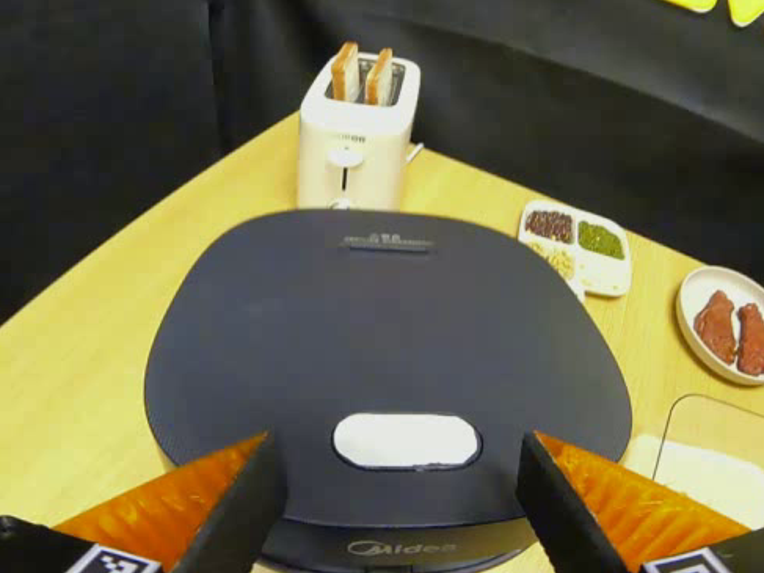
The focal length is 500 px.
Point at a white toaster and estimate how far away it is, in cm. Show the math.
Pixel: (352, 135)
Opposite edges: (298, 131), (409, 134)
Apparent span = sqrt((409 - 298)**2 + (134 - 131)**2) = 111 px
Physical span ~ 11.2 cm
Distance = focal length * physical span / apparent span = 500 * 11.2 / 111 = 50.5 cm
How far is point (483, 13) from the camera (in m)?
0.656
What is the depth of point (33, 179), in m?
0.642
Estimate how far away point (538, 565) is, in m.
0.291
